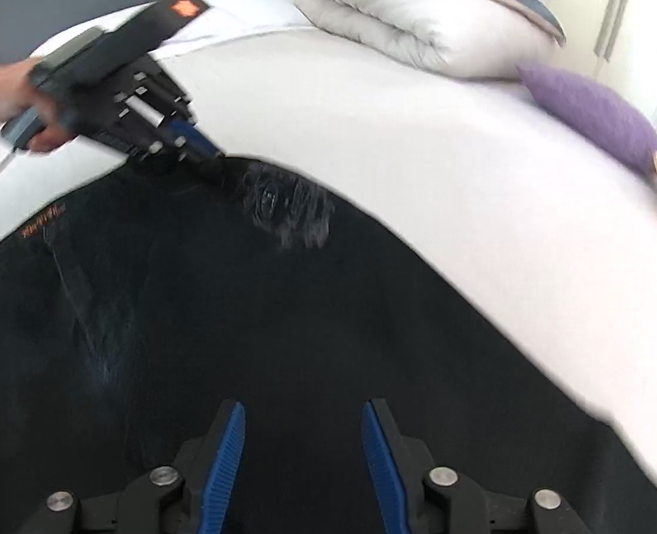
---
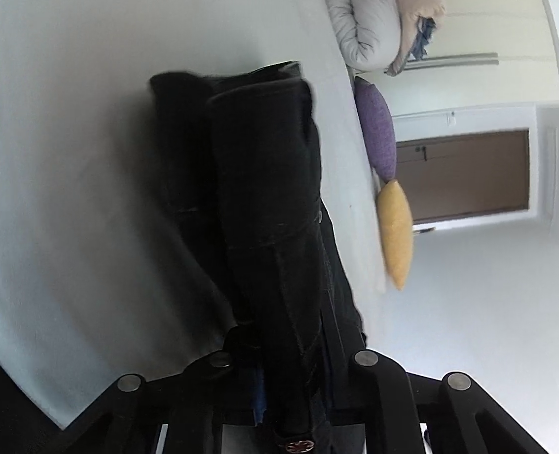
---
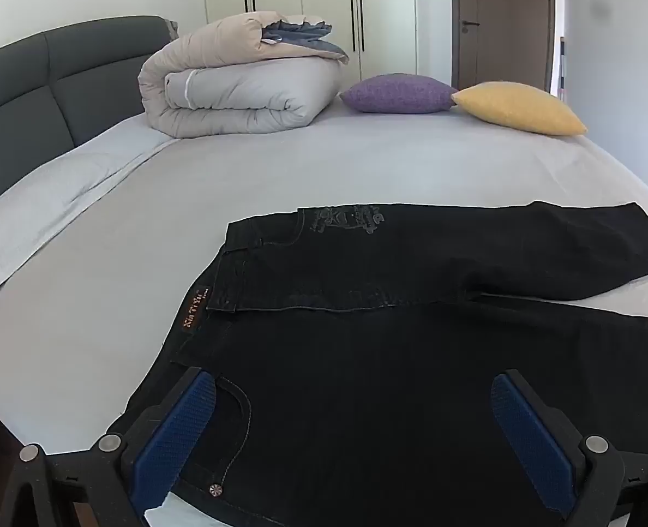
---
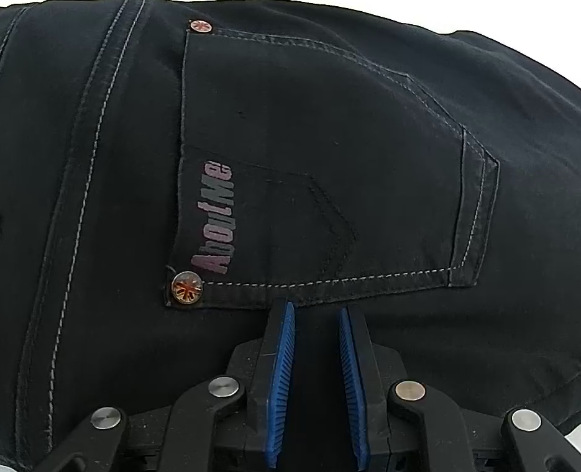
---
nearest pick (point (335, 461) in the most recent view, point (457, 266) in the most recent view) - Point (335, 461) in the most recent view.
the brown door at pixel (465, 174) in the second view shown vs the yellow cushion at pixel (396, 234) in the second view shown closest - The yellow cushion.
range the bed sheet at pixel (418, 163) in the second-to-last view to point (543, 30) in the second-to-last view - 104.0 inches.
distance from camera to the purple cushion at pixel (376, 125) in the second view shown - 40.0 inches.
